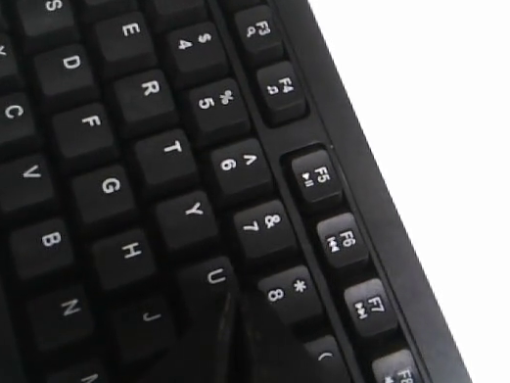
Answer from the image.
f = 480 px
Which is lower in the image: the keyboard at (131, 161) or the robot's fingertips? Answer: The robot's fingertips.
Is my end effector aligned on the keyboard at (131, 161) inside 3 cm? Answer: No
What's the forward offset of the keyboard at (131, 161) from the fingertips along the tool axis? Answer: Approx. 2.9 cm.
